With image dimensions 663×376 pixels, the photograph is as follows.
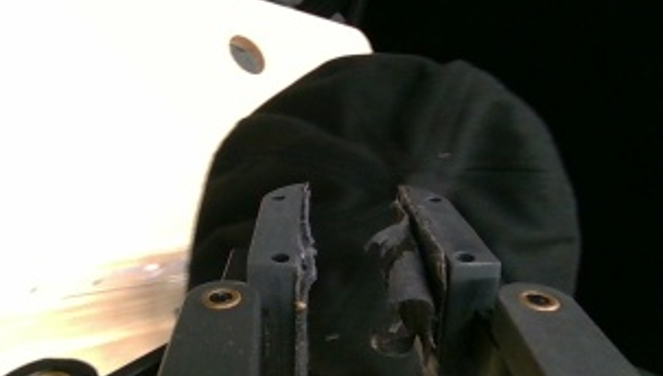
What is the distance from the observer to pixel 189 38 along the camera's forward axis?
48.2 centimetres

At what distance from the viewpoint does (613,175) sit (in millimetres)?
1168

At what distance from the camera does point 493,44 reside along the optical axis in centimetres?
136.8

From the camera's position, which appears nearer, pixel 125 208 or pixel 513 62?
pixel 125 208

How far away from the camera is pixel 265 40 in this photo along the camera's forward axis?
563mm

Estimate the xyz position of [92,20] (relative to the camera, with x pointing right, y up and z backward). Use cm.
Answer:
(-20.9, 14.6, -41.0)

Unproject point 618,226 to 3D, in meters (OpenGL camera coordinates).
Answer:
(0.693, -0.094, -1.170)

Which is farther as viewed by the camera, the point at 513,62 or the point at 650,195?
the point at 513,62

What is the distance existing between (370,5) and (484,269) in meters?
1.75

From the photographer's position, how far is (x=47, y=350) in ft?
0.98

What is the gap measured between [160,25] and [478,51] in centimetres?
113.5

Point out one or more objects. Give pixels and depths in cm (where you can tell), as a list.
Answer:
- small round dark disc (246, 51): 53.3 cm
- cap (460, 147)

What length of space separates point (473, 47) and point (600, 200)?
55.4 centimetres

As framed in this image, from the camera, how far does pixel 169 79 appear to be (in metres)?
0.45

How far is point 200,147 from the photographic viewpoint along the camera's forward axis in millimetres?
443

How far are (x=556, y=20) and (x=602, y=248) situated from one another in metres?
0.59

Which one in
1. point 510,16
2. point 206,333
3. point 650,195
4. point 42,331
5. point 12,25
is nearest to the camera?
point 206,333

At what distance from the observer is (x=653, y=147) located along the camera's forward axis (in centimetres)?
110.8
